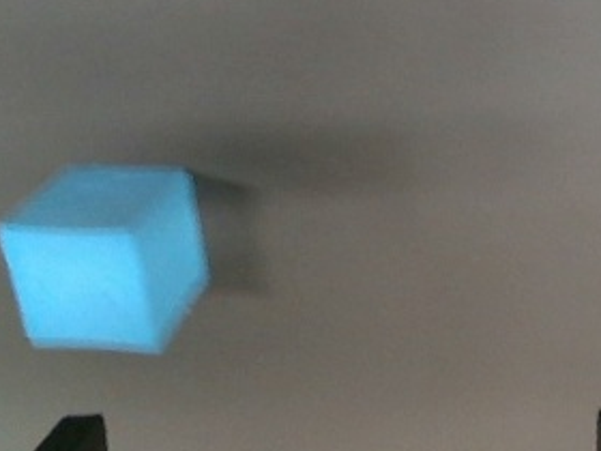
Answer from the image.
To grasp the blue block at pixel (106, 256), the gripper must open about 3 inches.
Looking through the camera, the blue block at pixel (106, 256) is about 13 inches away.
